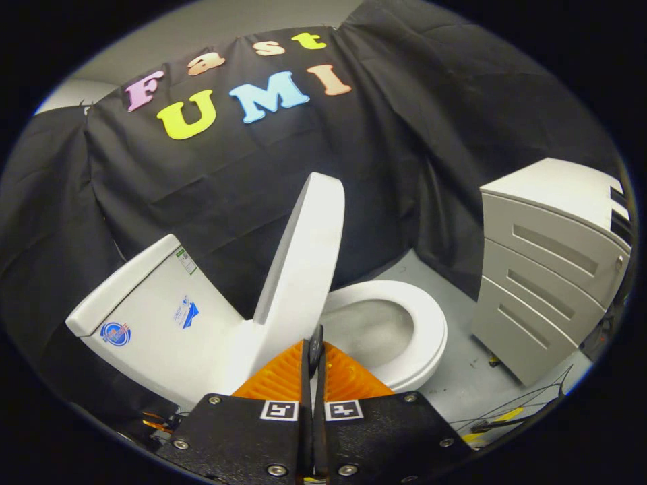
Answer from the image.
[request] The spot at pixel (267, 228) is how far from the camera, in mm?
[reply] 1107mm
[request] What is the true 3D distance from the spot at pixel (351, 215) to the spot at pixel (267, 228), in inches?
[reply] 18.3in
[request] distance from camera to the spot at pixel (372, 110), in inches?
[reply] 43.0in
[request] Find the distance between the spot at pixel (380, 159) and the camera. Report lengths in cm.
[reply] 120.5cm
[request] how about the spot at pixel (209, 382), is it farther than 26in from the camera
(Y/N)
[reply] N
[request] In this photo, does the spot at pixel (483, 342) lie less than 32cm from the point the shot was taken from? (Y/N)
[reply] N
